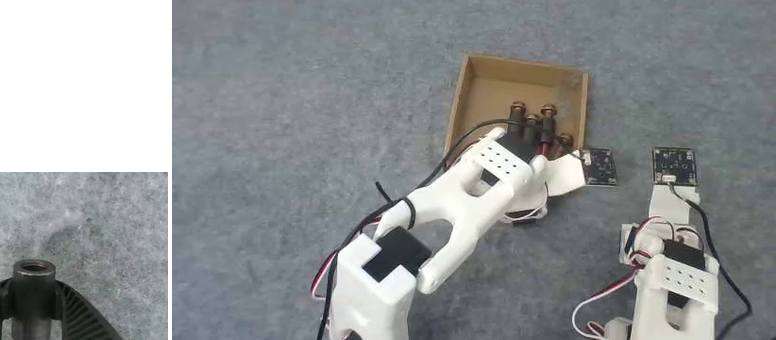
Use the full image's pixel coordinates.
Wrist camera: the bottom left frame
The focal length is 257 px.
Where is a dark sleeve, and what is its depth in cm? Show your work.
Position in the image: (32, 305)
Edges: (8, 301), (52, 304)
Span in the image = √((52 - 8)² + (304 - 301)²) = 44 px
True span ≈ 2.0 cm
Depth = focal length · true span / span in the image = 257 · 2.0 / 44 = 11.7 cm
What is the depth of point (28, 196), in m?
0.134
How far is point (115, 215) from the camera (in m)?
0.139
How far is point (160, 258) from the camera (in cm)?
14.1
